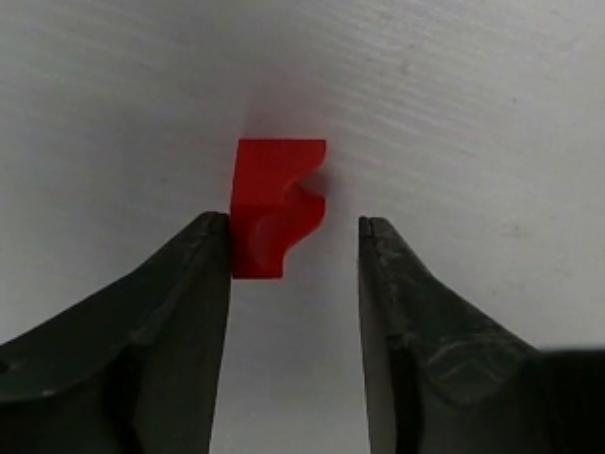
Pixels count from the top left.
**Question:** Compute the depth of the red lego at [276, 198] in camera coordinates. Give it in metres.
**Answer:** 0.151 meters

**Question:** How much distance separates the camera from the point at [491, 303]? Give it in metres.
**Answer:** 0.187 meters

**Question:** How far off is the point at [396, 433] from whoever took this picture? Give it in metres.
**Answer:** 0.073 meters

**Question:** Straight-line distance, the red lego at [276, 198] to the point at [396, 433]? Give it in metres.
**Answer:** 0.082 meters

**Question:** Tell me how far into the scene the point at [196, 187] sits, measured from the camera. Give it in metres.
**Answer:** 0.170 meters

